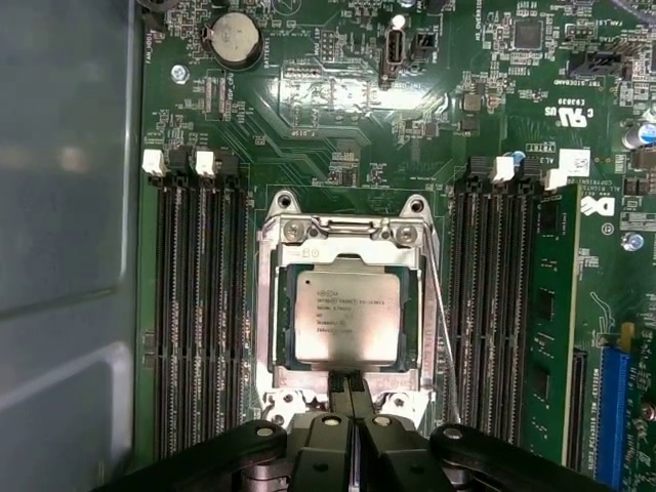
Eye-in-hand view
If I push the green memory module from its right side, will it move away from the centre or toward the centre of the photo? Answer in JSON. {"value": "toward the centre"}
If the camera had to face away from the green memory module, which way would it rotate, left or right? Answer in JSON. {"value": "left"}
